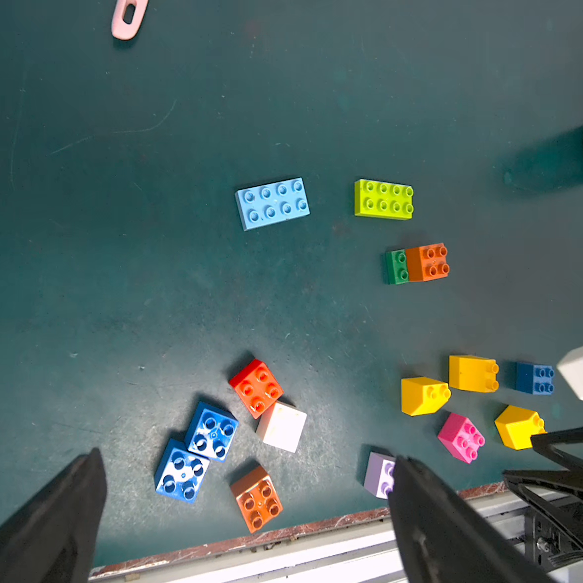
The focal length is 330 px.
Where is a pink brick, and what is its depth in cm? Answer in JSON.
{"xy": [460, 435], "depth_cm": 33.7}
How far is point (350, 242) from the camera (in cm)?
32.2
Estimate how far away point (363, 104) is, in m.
0.330
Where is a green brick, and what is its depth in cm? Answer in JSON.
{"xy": [398, 274], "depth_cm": 32.8}
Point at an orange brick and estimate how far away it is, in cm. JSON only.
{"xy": [258, 501], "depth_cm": 27.3}
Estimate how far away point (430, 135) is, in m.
0.358
